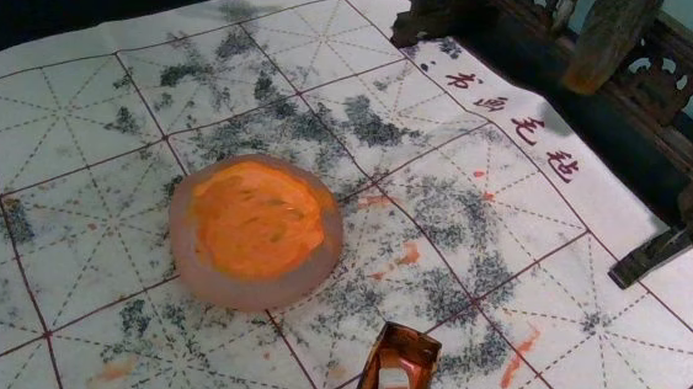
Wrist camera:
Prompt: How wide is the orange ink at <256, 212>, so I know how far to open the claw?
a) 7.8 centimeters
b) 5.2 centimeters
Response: a

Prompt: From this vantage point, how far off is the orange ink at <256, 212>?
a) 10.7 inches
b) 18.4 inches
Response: a

